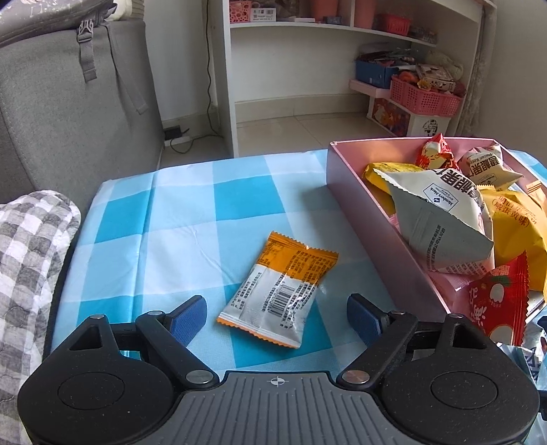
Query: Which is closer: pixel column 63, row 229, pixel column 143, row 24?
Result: Pixel column 63, row 229.
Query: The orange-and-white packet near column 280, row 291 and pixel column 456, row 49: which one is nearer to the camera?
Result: The orange-and-white packet near column 280, row 291.
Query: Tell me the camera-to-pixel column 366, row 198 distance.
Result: 17.3 centimeters.
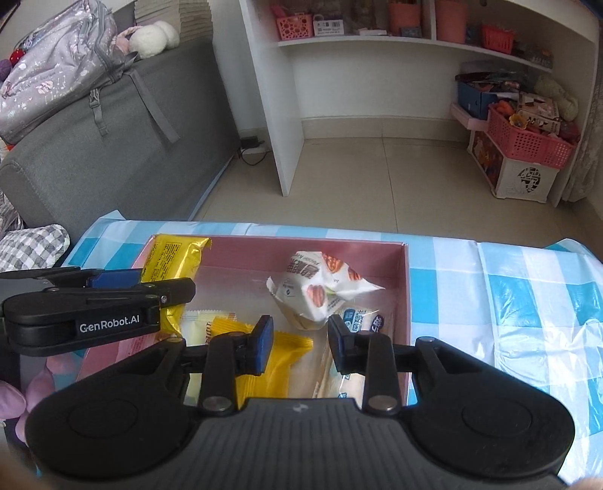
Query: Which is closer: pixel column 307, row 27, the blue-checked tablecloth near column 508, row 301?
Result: The blue-checked tablecloth near column 508, row 301.
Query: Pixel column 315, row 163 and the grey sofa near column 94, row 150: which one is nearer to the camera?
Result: The grey sofa near column 94, row 150.
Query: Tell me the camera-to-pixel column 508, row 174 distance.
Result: 67.9 centimeters.
